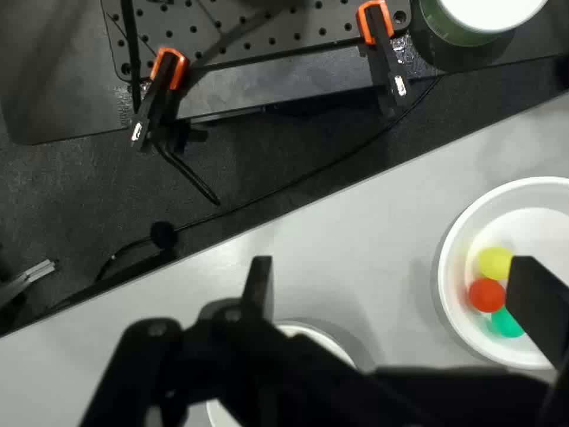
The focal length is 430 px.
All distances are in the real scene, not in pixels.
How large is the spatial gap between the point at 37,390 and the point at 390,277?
492 mm

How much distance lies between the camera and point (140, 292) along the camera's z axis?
56.2 centimetres

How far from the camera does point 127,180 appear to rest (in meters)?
1.351

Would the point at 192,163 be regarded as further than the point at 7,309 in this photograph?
No

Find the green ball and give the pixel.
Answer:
(507, 323)

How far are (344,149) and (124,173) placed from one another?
670mm

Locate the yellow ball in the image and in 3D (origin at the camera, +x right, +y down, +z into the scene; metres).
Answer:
(495, 263), at (0.237, 0.056, 0.478)

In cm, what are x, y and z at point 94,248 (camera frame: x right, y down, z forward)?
(-59.7, 10.9, 139.9)

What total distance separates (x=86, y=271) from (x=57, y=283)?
11.1cm

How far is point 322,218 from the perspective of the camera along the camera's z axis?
1.719 feet

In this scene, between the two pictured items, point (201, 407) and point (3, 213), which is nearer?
point (201, 407)

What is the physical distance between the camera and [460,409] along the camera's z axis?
0.084 meters

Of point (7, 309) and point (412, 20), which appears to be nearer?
point (412, 20)

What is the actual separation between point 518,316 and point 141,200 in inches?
51.82

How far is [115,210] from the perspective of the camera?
1370 mm

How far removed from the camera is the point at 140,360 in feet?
0.324

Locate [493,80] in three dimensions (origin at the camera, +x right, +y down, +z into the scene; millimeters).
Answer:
(589, -375, 1202)

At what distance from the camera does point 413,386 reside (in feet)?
0.293

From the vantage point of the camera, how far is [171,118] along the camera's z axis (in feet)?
1.745
